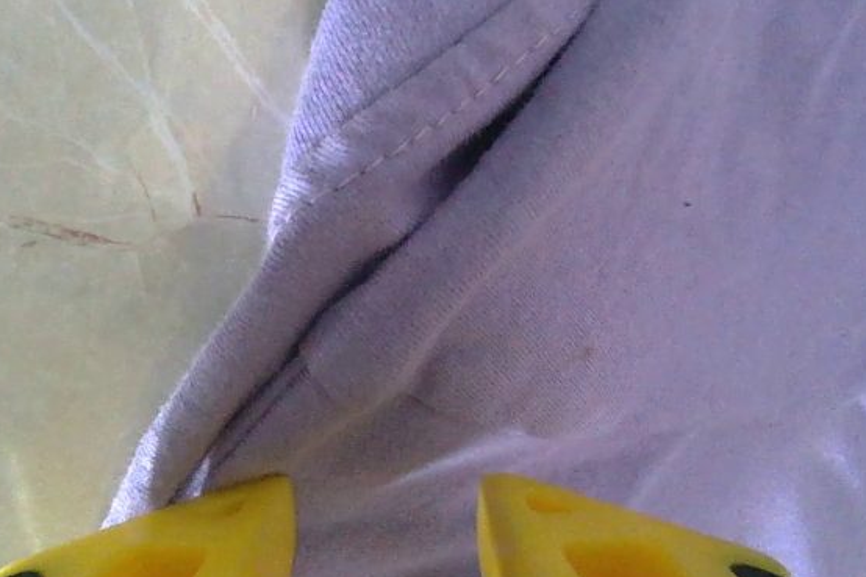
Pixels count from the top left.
Prompt: How far forward of the tool tip is the cloth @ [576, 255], along the tool axis? Use meters. Round it.
Response: 0.02 m.

Prompt: What's the left-right and up-down distance between where the gripper is pointing and the cloth? Use meters. Round it.
Response: 0.03 m to the right and 0.03 m up.

